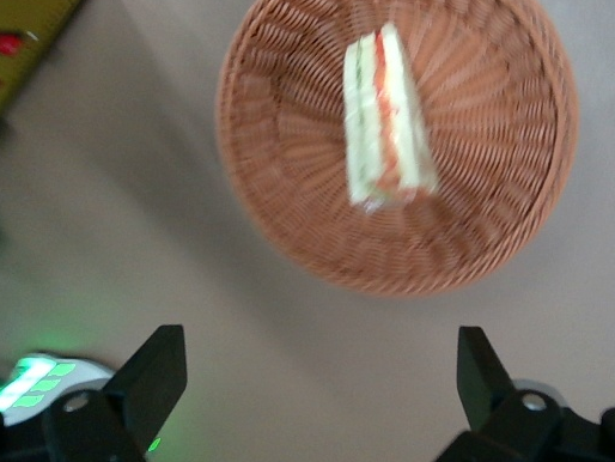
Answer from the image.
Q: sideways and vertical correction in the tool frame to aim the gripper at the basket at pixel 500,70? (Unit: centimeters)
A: Right 13.0 centimeters; up 10.8 centimeters
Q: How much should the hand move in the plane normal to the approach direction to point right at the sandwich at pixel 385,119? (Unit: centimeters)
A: Right 3.2 centimeters; up 6.9 centimeters
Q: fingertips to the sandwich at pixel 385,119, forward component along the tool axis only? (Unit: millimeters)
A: 180 millimeters
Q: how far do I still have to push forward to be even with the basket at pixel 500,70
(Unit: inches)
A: 9.5 inches
